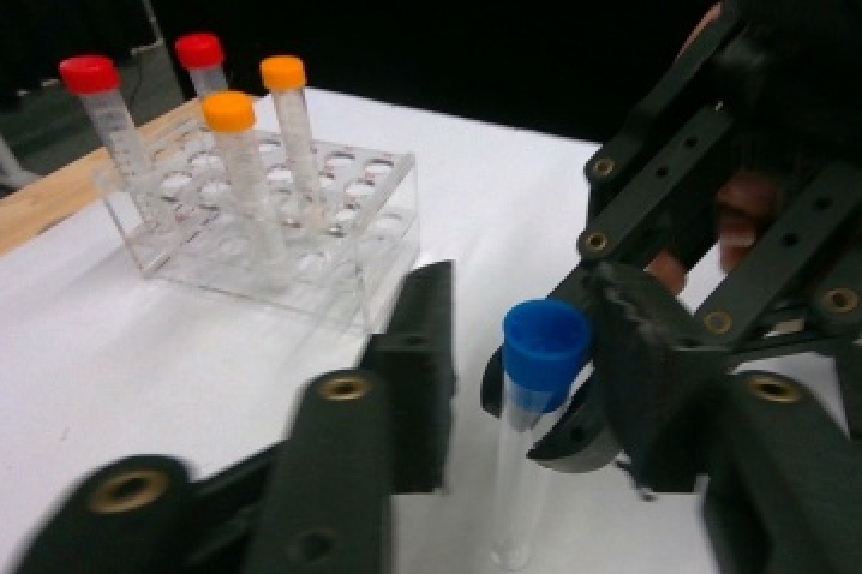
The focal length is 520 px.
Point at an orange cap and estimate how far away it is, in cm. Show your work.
Location: (229, 114)
Endpoints: (205, 111), (253, 111)
Span in the image = 253 - 205 = 48 px
Physical span ~ 2.0 cm
Distance = focal length * physical span / span in the image = 520 * 2.0 / 48 = 21.7 cm
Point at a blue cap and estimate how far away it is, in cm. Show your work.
Location: (546, 330)
Endpoints: (546, 301), (546, 411)
Span in the image = 411 - 301 = 110 px
Physical span ~ 2.3 cm
Distance = focal length * physical span / span in the image = 520 * 2.3 / 110 = 10.9 cm
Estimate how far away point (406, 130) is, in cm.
47.6
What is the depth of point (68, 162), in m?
1.55
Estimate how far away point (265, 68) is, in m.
0.27
